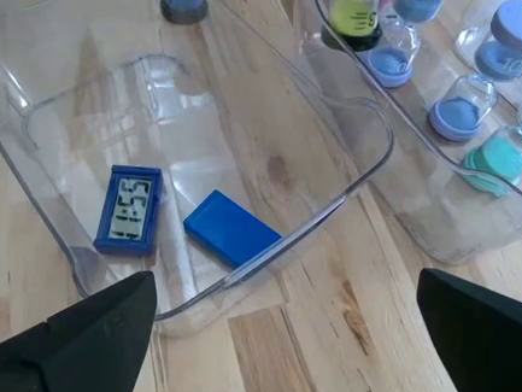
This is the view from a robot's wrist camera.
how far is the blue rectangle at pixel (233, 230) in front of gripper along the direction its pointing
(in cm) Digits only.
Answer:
14.4
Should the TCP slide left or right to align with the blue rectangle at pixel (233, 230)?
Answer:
left
